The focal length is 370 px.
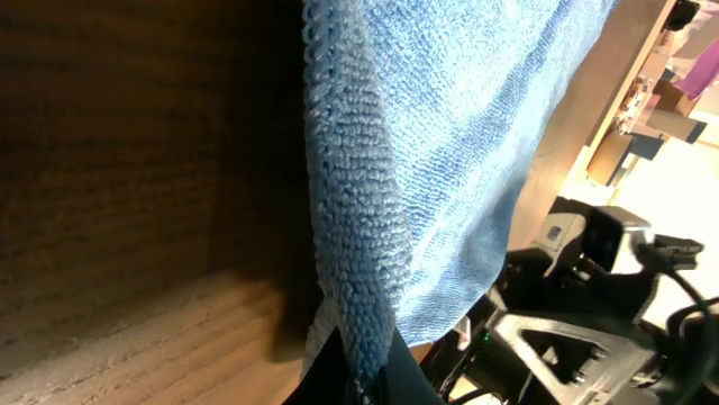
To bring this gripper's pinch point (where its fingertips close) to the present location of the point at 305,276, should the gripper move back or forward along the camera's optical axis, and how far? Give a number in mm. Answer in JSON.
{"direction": "forward", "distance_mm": 21}

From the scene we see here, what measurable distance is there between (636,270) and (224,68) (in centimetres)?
30.3

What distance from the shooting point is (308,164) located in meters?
0.083

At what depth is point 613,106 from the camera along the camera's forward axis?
3.379 feet

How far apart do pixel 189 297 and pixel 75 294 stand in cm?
2.3

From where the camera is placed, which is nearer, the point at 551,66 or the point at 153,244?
the point at 153,244

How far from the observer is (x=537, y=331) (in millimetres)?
253

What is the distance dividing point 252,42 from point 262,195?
3.3 centimetres

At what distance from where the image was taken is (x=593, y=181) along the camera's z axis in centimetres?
117.8

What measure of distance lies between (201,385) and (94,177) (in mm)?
70

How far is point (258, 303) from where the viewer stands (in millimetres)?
103

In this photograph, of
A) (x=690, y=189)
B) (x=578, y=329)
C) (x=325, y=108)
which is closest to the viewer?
(x=325, y=108)

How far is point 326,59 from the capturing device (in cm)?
7.4

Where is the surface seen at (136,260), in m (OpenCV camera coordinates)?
(-0.041, 0.010, 0.066)

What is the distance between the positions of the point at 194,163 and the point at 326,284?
39mm

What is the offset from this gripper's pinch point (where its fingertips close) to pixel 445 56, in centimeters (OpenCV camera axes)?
(2.7, -8.0, 2.0)

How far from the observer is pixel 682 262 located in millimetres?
262

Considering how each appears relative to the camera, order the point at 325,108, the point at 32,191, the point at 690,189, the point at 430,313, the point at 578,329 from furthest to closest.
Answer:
the point at 690,189 → the point at 578,329 → the point at 430,313 → the point at 325,108 → the point at 32,191

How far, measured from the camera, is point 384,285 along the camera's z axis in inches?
3.35

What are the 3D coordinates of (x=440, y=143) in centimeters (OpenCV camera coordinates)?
(2.9, -2.2, 13.6)

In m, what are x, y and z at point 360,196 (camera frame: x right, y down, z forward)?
(0.000, -0.002, 0.083)

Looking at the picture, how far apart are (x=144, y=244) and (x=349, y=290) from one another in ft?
0.137

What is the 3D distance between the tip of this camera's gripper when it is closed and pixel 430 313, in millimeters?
113

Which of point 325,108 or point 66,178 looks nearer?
point 66,178

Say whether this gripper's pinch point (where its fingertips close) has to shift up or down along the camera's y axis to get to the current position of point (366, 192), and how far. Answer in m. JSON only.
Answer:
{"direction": "up", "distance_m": 0.036}

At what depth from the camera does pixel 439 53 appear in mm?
111
